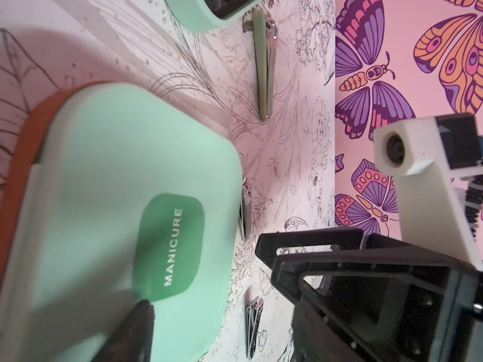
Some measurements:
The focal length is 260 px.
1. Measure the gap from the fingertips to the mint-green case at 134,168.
6.0cm
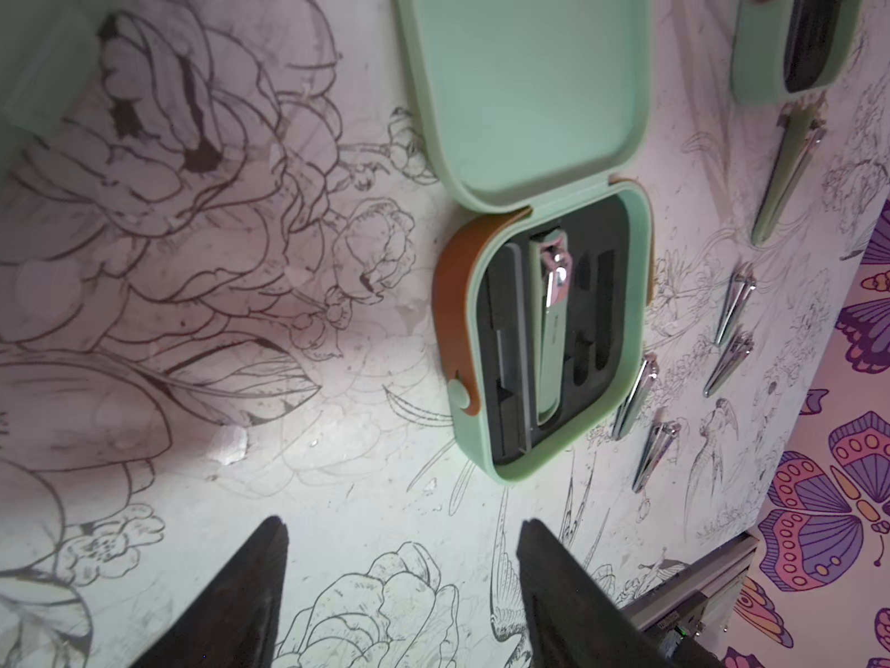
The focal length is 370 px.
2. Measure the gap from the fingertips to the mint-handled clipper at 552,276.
10.0cm
